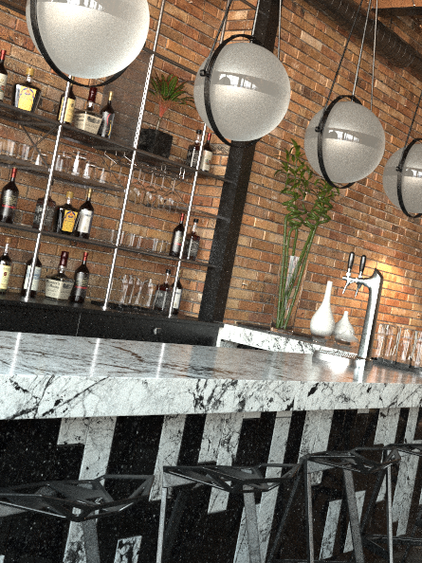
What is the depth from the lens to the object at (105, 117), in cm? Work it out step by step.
Opposite edges: (110, 90), (104, 138)
Real span parallel to the image plane ≈ 27.6 cm
Apparent span = sqrt((110 - 104)^2 + (138 - 90)^2) = 48 px
Focal length ≈ 840 px
Distance = focal length * real span / apparent span = 840 * 27.6 / 48 = 483.0 cm
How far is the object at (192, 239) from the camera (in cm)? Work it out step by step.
Opposite edges: (197, 218), (189, 260)
Real span parallel to the image plane ≈ 28.3 cm
Apparent span = sqrt((197 - 189)^2 + (260 - 218)^2) = 43 px
Distance = focal length * real span / apparent span = 840 * 28.3 / 43 = 552.8 cm
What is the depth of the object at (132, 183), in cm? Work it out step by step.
Opposite edges: (136, 167), (133, 203)
Real span parallel to the image plane ≈ 22.1 cm
Apparent span = sqrt((136 - 133)^2 + (203 - 167)^2) = 36 px
Distance = focal length * real span / apparent span = 840 * 22.1 / 36 = 515.7 cm
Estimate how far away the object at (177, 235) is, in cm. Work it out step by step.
Opposite edges: (181, 213), (174, 257)
Real span parallel to the image plane ≈ 28.9 cm
Apparent span = sqrt((181 - 174)^2 + (257 - 213)^2) = 45 px
Distance = focal length * real span / apparent span = 840 * 28.9 / 45 = 539.5 cm
